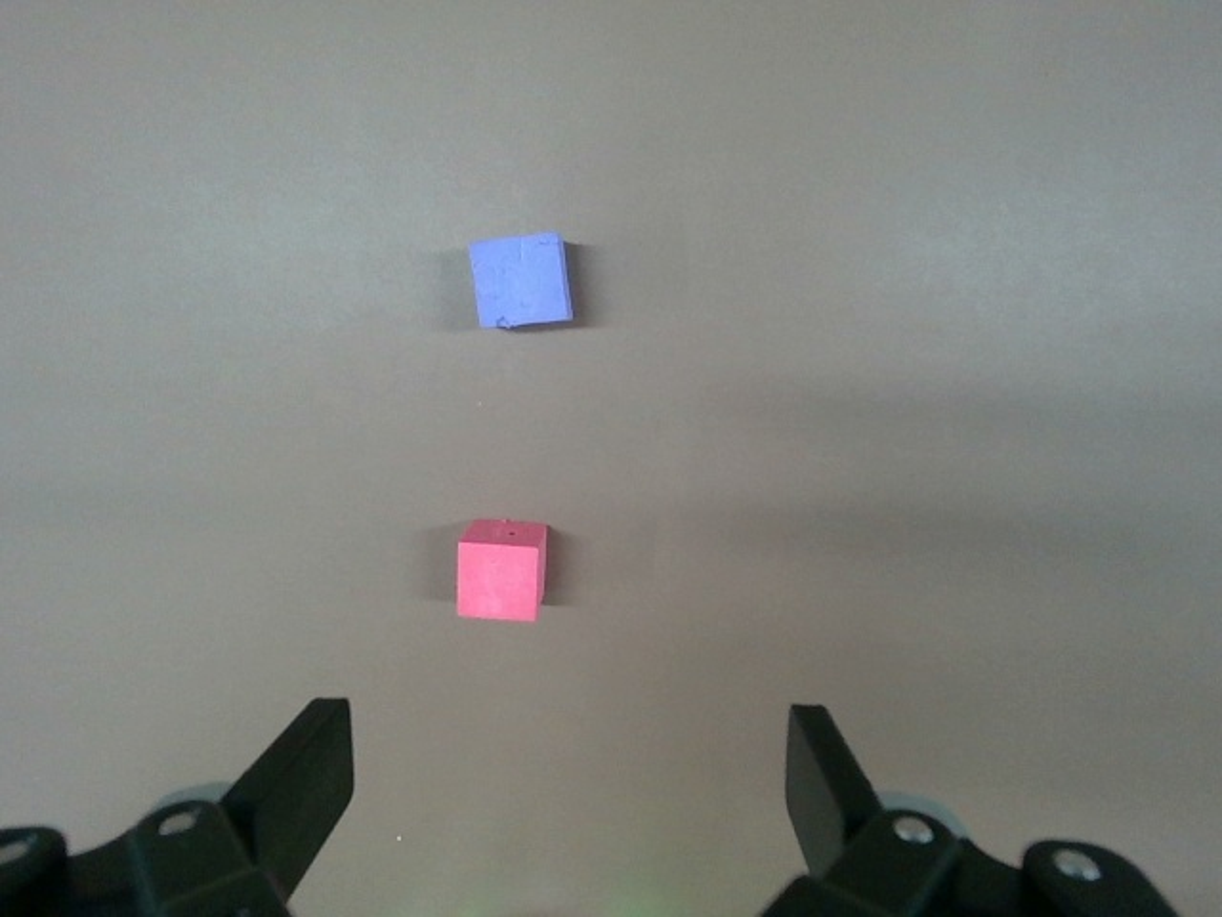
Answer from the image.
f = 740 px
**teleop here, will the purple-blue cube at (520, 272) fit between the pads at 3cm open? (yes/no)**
No

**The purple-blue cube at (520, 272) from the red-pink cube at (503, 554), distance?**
Approx. 20.2cm

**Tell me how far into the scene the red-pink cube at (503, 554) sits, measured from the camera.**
Approx. 54.5cm

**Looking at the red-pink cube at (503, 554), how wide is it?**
Approx. 6.4cm

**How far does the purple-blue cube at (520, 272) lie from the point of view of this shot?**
Approx. 50.4cm

